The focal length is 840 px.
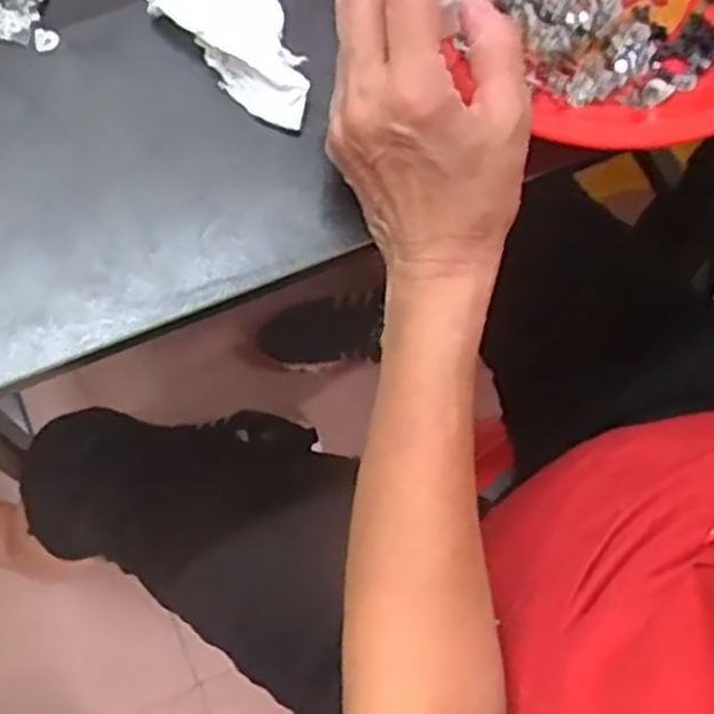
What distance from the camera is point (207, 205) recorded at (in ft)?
1.255

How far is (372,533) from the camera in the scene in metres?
0.353

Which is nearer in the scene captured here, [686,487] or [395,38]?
[395,38]

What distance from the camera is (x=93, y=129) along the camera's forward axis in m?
0.382

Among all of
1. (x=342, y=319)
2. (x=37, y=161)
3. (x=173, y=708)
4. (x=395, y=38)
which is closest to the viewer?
(x=395, y=38)

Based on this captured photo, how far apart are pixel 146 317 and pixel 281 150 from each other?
0.106 m

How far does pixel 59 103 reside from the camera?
38.6 cm

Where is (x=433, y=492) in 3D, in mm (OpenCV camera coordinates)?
(30, 56, 355)

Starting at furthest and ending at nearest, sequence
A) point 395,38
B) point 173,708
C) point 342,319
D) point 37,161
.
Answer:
point 342,319, point 173,708, point 37,161, point 395,38

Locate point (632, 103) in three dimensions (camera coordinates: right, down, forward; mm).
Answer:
(131, -123, 427)

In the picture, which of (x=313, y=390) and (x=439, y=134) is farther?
(x=313, y=390)

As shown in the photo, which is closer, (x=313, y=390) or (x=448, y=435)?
(x=448, y=435)

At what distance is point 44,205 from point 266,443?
68.4 centimetres

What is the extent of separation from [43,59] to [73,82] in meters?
0.023

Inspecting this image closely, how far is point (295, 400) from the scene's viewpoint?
1142mm

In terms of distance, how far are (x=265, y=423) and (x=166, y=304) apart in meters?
0.693

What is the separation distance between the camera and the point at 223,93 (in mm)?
404

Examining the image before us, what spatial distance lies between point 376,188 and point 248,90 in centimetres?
9.3

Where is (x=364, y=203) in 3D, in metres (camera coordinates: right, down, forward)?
(0.002, -0.068, 0.374)

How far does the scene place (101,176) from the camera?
375mm

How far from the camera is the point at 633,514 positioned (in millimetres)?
385

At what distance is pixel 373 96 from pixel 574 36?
0.148m

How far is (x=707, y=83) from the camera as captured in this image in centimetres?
42.4
